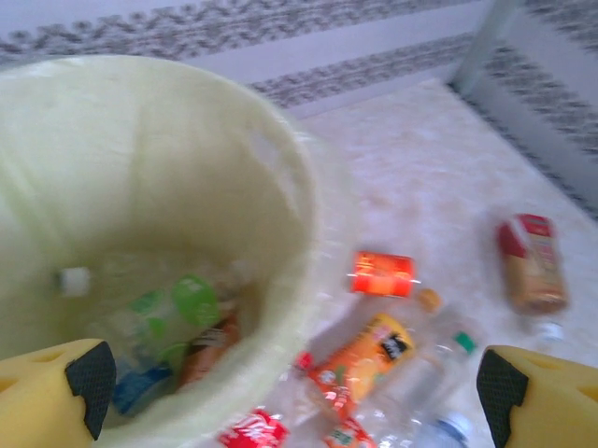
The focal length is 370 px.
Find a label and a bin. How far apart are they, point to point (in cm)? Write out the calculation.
Label: at (348, 377), depth ≈ 39.6 cm
Bin: at (132, 153), depth ≈ 34.0 cm
Gap across the image ≈ 31.2 cm
Depth gap = 39.6 − 34.0 = 5.6 cm
Distance = √(gap across the image² + depth gap²) = √(31.2² + 5.6²) = 31.7 cm
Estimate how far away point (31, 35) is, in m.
0.38
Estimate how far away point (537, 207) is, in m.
0.64
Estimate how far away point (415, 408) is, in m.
0.44
